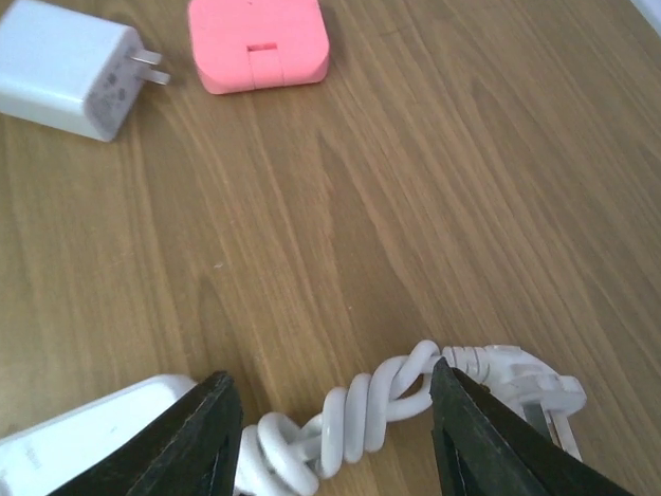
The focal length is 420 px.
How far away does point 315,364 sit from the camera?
6.52 inches

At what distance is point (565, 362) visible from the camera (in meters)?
0.173

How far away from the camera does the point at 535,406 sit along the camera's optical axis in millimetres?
144

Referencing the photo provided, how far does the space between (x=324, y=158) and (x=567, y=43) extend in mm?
162

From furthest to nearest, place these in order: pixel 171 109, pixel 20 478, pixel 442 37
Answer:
pixel 442 37 → pixel 171 109 → pixel 20 478

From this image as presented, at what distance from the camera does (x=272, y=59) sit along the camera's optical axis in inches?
7.75

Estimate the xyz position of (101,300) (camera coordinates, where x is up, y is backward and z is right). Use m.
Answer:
(-0.022, -0.168, -0.094)

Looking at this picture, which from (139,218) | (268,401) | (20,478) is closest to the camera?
(20,478)

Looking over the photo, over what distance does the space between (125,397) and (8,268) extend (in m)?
0.088

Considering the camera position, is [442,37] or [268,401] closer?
[268,401]

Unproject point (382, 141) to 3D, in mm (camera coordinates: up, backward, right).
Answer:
(52, -203, 25)

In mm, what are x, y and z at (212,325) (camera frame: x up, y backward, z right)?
(-31, -168, -48)

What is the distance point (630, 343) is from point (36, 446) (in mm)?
227

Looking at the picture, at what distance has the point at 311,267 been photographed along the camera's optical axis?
17.9 cm

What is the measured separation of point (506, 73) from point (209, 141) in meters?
0.162

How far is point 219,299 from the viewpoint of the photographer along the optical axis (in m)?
0.172

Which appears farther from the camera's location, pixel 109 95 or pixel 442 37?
pixel 442 37

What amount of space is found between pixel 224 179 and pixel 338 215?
5.5 cm

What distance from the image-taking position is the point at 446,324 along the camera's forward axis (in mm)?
175

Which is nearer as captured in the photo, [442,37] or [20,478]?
[20,478]

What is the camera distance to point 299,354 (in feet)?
0.546

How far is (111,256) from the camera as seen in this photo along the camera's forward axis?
6.88 inches

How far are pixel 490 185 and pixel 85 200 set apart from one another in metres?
0.187
